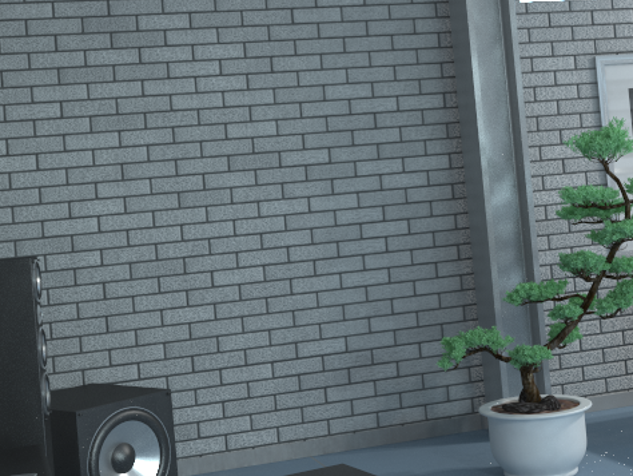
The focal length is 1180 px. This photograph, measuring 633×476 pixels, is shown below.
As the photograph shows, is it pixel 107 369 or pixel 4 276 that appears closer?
pixel 4 276

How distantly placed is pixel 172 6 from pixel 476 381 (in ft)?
7.33

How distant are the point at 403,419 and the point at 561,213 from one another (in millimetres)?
1433

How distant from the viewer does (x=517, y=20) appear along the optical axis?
566cm

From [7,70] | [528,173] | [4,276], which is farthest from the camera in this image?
[528,173]

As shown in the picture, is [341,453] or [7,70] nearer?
[7,70]

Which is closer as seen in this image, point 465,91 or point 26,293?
point 26,293

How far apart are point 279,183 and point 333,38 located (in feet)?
2.36

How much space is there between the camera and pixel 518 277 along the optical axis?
17.9 feet

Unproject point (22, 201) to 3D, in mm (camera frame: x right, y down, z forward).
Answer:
(-1246, -157, 5037)

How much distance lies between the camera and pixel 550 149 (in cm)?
572

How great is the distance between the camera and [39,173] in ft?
16.6

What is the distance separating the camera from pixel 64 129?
508 cm

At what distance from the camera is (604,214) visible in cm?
452

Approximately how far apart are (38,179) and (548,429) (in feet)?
7.67

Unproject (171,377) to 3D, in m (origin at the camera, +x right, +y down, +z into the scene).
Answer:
(-0.63, 0.60, 5.22)

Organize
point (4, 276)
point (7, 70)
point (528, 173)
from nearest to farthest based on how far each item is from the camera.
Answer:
1. point (4, 276)
2. point (7, 70)
3. point (528, 173)

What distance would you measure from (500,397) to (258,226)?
4.36ft

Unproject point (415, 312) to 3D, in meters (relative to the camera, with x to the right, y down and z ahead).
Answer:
(0.46, 0.34, 5.53)

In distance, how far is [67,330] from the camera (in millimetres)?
5100

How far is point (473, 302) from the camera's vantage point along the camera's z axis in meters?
5.62

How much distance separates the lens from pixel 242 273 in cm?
530

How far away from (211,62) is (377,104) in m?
0.80
